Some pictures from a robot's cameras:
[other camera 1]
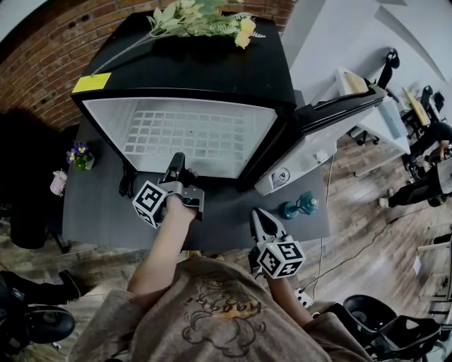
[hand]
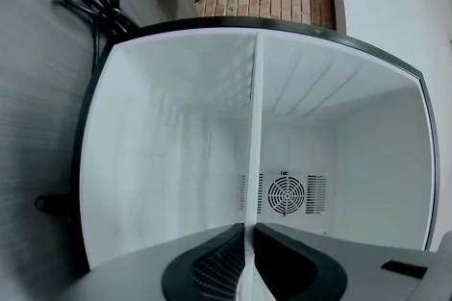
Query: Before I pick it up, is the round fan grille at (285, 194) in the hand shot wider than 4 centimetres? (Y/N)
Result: Y
